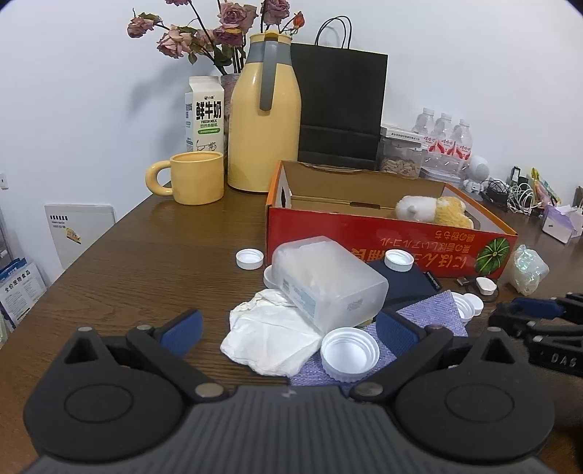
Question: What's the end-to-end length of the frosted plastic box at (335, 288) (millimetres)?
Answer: 90 mm

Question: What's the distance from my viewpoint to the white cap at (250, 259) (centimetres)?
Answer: 28.5 cm

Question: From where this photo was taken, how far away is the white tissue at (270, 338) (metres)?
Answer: 0.186 m

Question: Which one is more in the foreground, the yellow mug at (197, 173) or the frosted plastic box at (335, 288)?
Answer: the frosted plastic box

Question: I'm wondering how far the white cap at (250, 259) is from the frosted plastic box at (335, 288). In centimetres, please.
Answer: 12.3 cm

